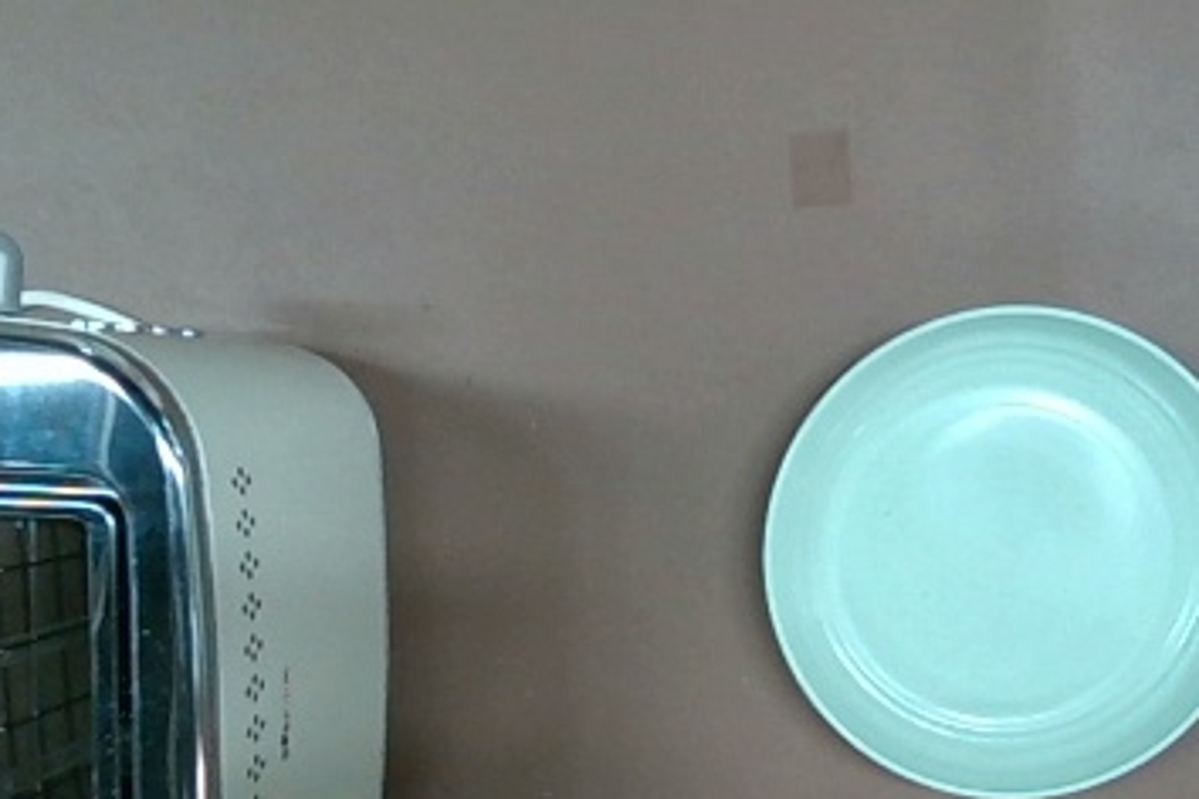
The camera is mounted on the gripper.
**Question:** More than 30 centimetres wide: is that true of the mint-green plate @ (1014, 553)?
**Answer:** no

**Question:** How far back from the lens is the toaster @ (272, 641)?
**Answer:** 42.8 centimetres

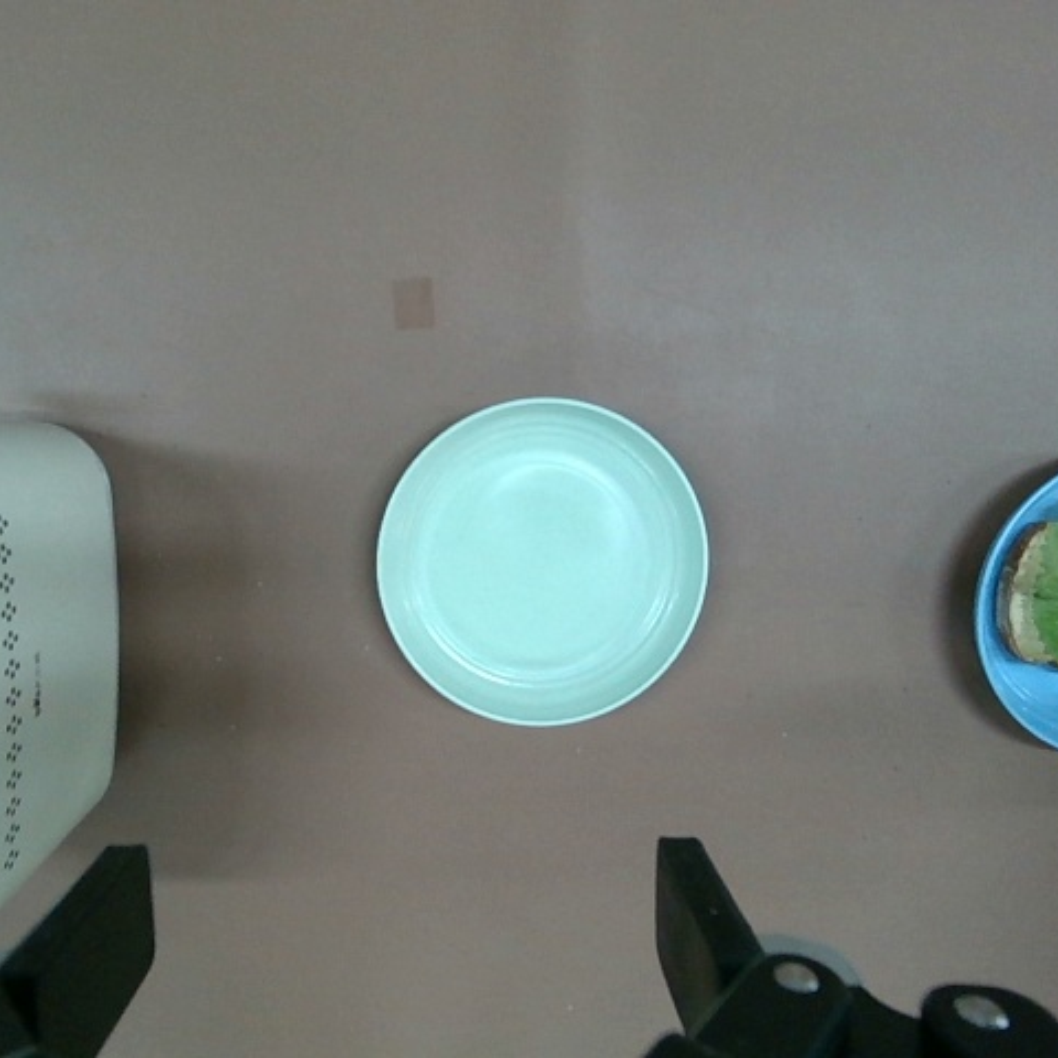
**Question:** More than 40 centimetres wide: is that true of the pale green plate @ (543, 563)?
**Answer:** no

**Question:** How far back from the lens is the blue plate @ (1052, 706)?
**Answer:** 54.6 centimetres

